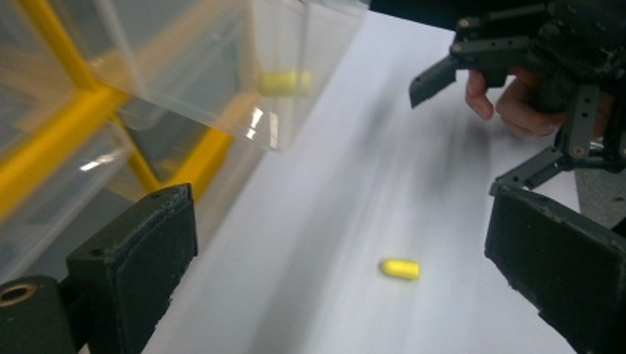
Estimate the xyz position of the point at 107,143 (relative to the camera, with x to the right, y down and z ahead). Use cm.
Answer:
(-9.6, -1.6, 14.9)

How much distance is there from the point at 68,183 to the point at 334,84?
25.3 cm

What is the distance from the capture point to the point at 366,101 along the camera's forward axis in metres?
0.323

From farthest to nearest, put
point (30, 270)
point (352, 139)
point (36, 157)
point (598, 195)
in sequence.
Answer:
point (598, 195), point (352, 139), point (30, 270), point (36, 157)

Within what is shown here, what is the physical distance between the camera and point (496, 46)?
218 mm

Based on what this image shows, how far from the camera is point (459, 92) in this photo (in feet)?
1.119

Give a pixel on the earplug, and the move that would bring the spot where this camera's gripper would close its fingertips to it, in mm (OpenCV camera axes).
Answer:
(399, 269), offset (50, 56, 106)

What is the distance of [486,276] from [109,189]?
0.827 feet

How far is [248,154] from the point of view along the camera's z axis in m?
0.277

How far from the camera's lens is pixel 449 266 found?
0.234 m

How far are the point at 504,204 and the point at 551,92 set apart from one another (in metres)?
0.207

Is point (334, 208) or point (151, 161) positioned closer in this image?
point (151, 161)

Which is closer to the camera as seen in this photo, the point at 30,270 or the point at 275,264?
the point at 30,270

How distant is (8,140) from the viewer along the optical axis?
0.118m

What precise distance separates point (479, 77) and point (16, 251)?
288 mm

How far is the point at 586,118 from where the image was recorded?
7.25 inches

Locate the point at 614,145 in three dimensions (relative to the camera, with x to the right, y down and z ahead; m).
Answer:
(0.170, -0.018, 0.179)

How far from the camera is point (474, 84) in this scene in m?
0.246
